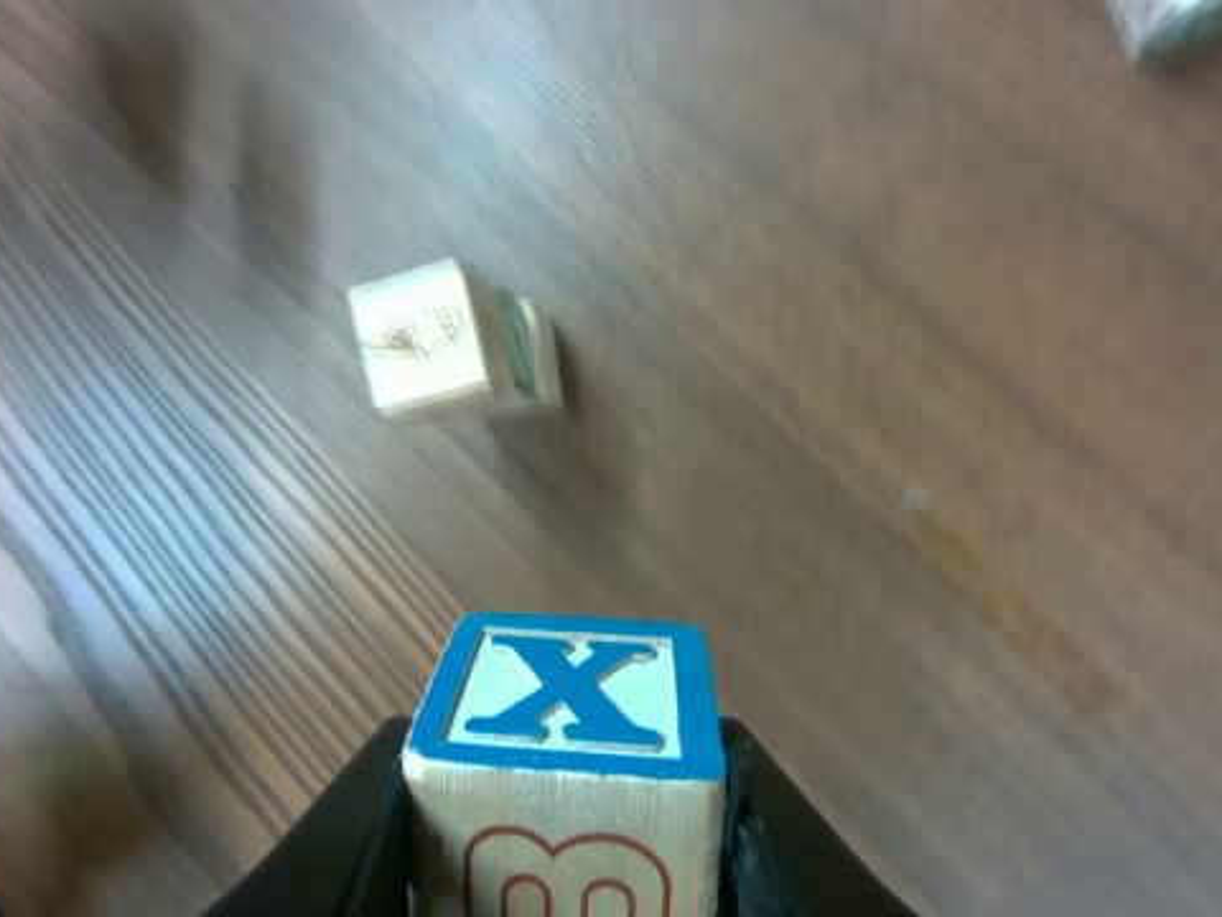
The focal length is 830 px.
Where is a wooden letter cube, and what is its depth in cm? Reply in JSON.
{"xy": [561, 762], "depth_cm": 7.6}
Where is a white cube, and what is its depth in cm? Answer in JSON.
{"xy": [459, 347], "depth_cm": 19.6}
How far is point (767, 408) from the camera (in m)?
0.269
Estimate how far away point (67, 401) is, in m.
0.321
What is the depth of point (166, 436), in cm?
31.3
